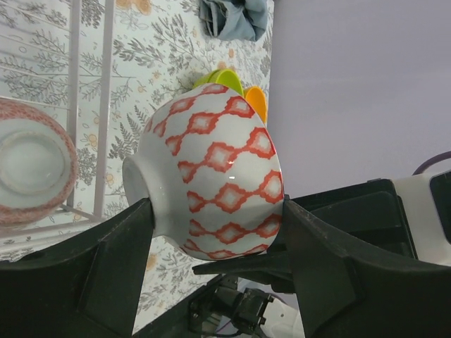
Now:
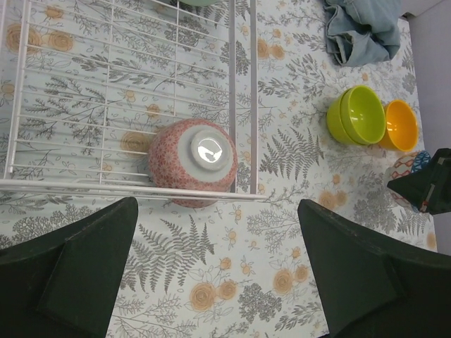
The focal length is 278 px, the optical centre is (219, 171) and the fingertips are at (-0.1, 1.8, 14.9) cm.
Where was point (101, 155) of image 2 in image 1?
out of view
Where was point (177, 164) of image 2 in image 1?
out of view
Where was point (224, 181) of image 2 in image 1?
[56, 200]
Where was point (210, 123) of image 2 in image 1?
[33, 114]
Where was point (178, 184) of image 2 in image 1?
out of view
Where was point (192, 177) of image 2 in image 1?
[1, 204]
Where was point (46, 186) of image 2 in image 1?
out of view
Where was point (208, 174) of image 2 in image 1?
[28, 198]
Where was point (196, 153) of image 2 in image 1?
[7, 171]
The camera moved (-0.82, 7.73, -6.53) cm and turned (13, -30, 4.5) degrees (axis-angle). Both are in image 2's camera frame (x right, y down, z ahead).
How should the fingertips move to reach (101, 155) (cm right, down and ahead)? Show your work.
Same point in image 1: out of view, so can't triangulate
Depth by eye ≈ 35.3 cm
Right of the camera = (x − centre x) × depth / focal length = (101 − 219) × 35.3 / 278 = -15.0 cm
Down from the camera = (y − centre y) × depth / focal length = (155 − 171) × 35.3 / 278 = -2.0 cm
Offset = (right, down, depth) − fingertips = (-15.0, -2.0, 35.3) − (-0.1, 1.8, 14.9) = (-14.9, -3.8, 20.4) cm
If I closed now, would that point be between the fingertips? no
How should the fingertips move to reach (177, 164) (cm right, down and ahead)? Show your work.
Same point in image 1: out of view, so can't triangulate
Depth by eye ≈ 30.4 cm
Right of the camera = (x − centre x) × depth / focal length = (177 − 219) × 30.4 / 278 = -4.6 cm
Down from the camera = (y − centre y) × depth / focal length = (164 − 171) × 30.4 / 278 = -0.8 cm
Offset = (right, down, depth) − fingertips = (-4.6, -0.8, 30.4) − (-0.1, 1.8, 14.9) = (-4.5, -2.6, 15.5) cm
If I closed now, would that point be between the fingertips? no
